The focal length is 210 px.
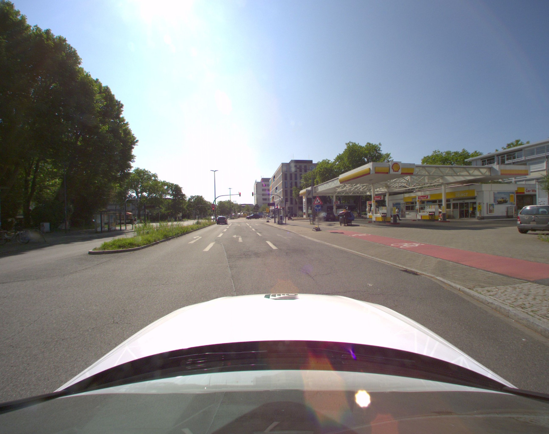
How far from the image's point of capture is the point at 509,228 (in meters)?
14.9

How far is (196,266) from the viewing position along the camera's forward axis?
246 inches

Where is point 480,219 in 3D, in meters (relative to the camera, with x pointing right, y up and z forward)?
(23.55, -0.44, 23.89)

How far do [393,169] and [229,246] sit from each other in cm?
1717

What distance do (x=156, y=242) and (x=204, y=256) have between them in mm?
5384

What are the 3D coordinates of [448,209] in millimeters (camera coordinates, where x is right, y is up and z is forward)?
(23848, 809, 28731)

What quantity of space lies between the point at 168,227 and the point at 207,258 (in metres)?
9.93

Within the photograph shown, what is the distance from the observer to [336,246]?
10.0m

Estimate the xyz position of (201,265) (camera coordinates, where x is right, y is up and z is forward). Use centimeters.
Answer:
(-240, -153, 644)

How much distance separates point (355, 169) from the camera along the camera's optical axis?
2208 centimetres

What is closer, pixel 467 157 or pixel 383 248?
pixel 383 248

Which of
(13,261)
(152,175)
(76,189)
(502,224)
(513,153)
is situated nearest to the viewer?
(13,261)

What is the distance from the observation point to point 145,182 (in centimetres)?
7054

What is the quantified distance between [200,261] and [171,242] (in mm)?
6293

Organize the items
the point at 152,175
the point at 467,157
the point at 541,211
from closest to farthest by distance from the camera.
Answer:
the point at 541,211 → the point at 467,157 → the point at 152,175

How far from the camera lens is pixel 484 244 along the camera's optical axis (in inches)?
324

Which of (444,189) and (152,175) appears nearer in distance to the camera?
(444,189)

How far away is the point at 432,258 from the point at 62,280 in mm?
10349

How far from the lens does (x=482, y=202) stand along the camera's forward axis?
24.7 m

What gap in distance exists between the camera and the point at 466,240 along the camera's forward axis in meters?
9.34

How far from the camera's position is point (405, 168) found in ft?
64.7

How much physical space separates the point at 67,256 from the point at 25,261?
1.11 meters
